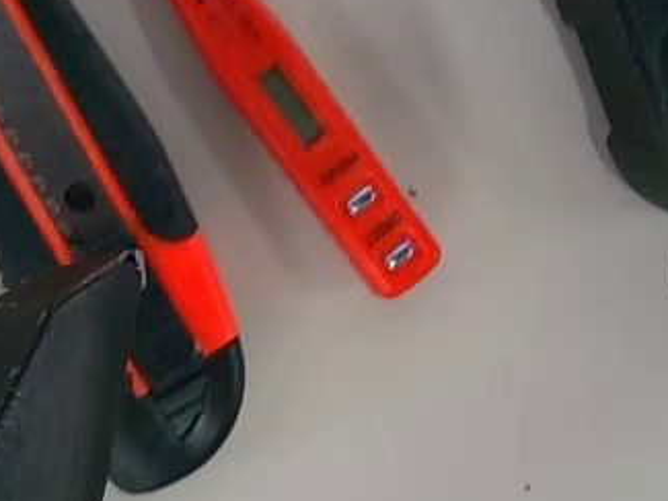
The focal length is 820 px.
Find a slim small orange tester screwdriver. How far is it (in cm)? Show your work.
Position in the image: (257, 83)
Opposite edges: (199, 50), (263, 4)
Size in pixels = √((263 - 199)² + (50 - 4)²) = 79 px
True size ≈ 1.5 cm
Depth = focal length × true size / size in pixels = 820 × 1.5 / 79 = 15.6 cm
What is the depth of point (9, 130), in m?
0.143
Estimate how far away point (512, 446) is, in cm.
19.8
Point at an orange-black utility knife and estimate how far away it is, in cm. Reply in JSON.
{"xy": [1, 91], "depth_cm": 14.3}
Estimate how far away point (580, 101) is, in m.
0.189
